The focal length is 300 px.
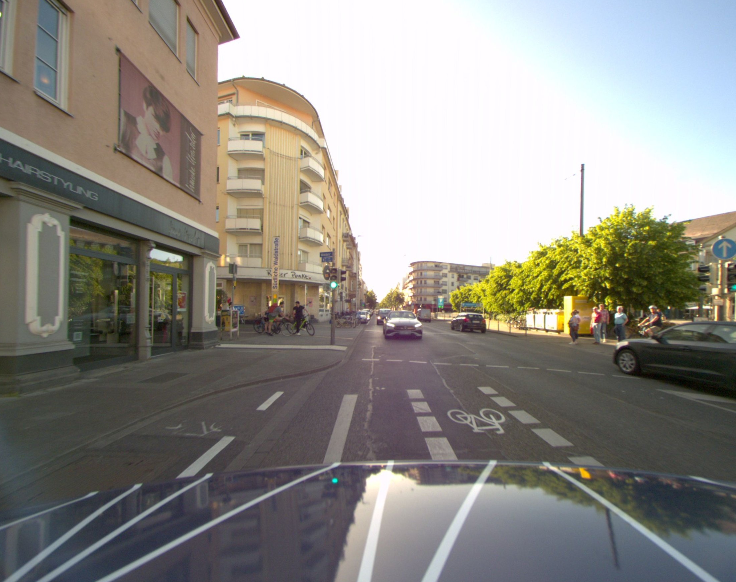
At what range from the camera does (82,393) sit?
5591mm

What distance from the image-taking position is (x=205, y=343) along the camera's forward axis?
10124mm

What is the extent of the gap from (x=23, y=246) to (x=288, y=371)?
5.00m

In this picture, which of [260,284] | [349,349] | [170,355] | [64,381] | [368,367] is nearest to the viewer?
[64,381]

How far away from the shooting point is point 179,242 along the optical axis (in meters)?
8.95

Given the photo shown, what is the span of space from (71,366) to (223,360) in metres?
3.32

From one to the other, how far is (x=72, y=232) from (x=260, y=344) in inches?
281

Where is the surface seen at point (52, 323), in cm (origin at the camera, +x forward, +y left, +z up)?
(554, 545, -57)

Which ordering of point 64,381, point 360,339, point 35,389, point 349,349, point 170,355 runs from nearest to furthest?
point 35,389 → point 64,381 → point 170,355 → point 349,349 → point 360,339

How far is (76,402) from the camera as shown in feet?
16.6

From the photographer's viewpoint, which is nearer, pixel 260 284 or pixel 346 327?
pixel 346 327

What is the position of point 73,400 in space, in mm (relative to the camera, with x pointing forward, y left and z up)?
(5156, 4824, -1786)

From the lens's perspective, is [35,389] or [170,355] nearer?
[35,389]

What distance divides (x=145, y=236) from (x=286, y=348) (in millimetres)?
5799

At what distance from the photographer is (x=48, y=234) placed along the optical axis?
5509 mm

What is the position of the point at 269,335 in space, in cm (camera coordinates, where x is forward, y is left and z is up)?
(1494, 492, -217)

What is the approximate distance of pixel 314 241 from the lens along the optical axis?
91.1 feet

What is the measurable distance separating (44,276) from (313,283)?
21.6 meters

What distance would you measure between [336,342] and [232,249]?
16.3m

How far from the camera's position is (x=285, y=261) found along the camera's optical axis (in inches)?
1052

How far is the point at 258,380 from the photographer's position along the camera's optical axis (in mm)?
6669

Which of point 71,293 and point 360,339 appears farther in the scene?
point 360,339

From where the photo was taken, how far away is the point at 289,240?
88.5 ft
